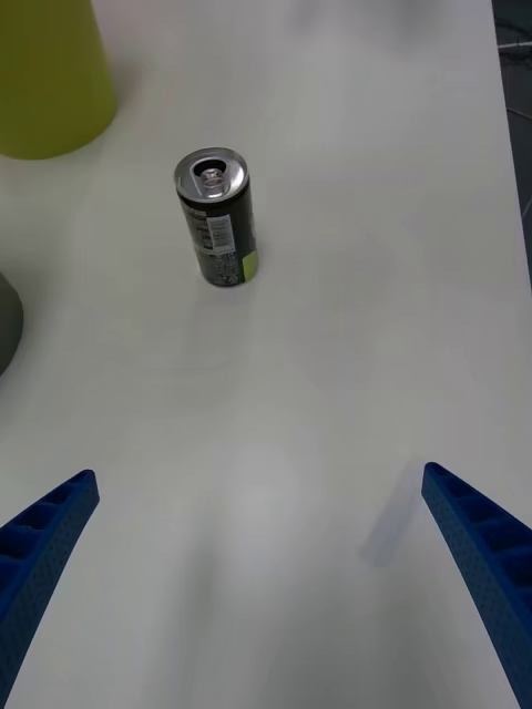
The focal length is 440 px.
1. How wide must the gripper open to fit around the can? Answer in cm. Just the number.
4.8
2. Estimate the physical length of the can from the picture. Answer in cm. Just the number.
10.8
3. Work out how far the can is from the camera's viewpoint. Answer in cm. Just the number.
29.3
